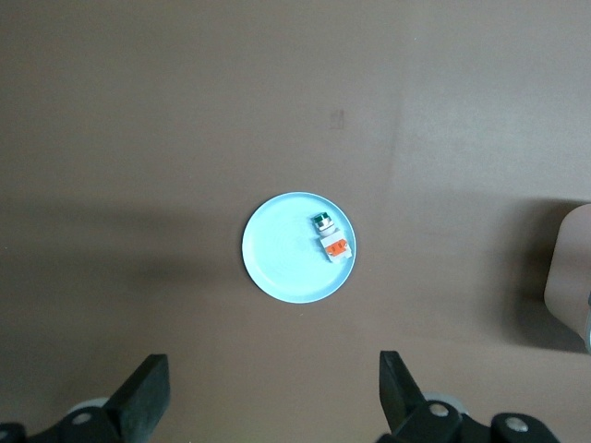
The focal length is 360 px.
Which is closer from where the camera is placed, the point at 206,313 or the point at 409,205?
the point at 409,205

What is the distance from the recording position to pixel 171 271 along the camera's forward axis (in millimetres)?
608

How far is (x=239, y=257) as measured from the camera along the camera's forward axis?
60.1 cm

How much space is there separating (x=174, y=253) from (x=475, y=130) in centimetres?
52.6

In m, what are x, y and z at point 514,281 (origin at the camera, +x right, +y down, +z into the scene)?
(0.360, 0.093, 0.593)

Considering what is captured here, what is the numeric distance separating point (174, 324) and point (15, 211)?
1.074ft

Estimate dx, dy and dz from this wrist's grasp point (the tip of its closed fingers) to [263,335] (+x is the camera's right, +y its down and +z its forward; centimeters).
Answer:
(-5.1, 12.9, 45.8)

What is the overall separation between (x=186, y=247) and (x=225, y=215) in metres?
0.088

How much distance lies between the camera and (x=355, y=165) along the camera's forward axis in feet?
1.879

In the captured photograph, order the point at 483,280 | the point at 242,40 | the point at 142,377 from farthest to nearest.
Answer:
the point at 483,280
the point at 242,40
the point at 142,377

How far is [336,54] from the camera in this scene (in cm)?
54.6

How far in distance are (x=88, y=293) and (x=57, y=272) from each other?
0.063 meters

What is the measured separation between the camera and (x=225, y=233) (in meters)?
0.595

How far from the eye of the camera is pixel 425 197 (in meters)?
0.577

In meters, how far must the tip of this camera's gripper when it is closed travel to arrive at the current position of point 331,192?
0.436

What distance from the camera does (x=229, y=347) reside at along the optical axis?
0.627m

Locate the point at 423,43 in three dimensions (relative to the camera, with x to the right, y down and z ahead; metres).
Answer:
(0.190, -0.277, 0.541)

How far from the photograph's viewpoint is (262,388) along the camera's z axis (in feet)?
2.093

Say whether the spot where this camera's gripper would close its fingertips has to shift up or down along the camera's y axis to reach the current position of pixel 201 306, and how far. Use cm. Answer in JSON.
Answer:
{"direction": "down", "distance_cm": 7.9}

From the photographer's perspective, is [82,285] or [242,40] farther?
[82,285]

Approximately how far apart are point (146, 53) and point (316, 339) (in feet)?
1.772

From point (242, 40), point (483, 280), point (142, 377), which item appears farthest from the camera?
point (483, 280)

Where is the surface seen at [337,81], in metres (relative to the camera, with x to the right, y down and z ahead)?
(0.060, -0.223, 0.552)

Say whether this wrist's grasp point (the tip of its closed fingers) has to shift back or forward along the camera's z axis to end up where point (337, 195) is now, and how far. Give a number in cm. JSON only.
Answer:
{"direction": "forward", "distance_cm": 41.7}

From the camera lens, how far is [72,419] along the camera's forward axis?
4.02 inches

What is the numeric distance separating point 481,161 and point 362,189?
0.633 ft
